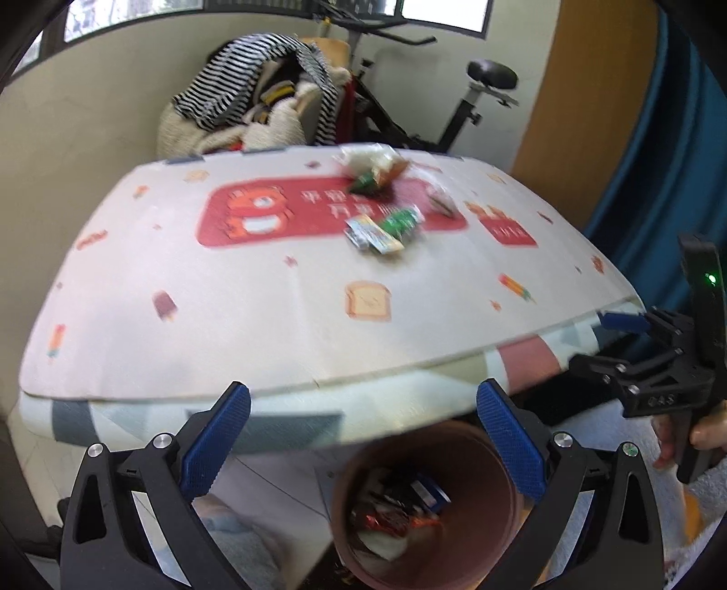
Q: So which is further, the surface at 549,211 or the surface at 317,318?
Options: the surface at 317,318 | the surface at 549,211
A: the surface at 549,211
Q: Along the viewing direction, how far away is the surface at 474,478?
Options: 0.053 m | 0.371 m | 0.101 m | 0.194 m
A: 0.371 m
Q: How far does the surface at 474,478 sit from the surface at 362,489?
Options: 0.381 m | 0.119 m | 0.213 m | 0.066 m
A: 0.213 m
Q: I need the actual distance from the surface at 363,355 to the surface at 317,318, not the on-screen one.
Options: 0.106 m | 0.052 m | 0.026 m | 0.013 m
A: 0.052 m
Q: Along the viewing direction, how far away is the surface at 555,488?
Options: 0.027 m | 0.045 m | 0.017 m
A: 0.045 m
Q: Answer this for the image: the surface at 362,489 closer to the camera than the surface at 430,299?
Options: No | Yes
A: No
